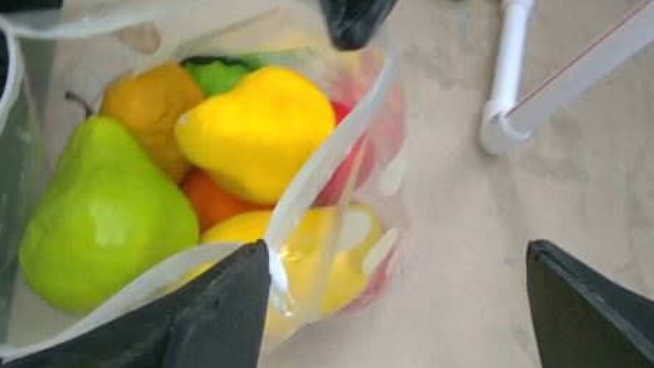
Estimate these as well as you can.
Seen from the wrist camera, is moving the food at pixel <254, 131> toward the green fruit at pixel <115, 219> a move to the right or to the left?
Left

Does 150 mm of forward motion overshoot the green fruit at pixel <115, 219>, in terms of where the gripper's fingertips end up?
Yep

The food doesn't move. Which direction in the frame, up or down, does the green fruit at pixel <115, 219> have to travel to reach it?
Up

